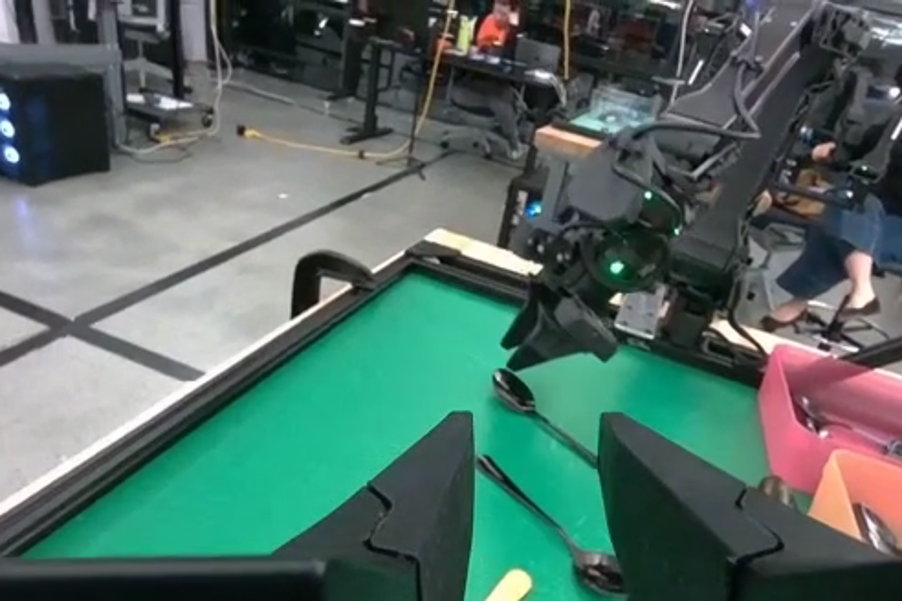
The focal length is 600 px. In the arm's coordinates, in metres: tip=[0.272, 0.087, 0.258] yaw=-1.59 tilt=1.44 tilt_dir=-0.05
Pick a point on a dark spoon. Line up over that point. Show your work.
Dark spoon: pixel (596, 567)
Where the gripper would land: below the image
Offset right in the image ≈ 0.121 m
Offset up in the image ≈ 0.205 m
Image right, in the arm's axes = (cos(yaw), sin(yaw)) = (cos(-1.59), sin(-1.59)) = (-0.019, -1.000)
Image up, in the arm's axes = (-sin(yaw), cos(yaw)) = (1.000, -0.019)
Move = offset right × image right + offset up × image up = 0.121 × (-0.019, -1.000) + 0.205 × (1.000, -0.019) = (0.203, -0.125) m
Target = tip + move = (0.272, 0.087) + (0.203, -0.125) = (0.475, -0.038) m
Distance to move = √(0.203² + (-0.125)²) = 0.238 m
Lined up before the move (within 0.02 m)? 0.238 ≥ 0.02, so no
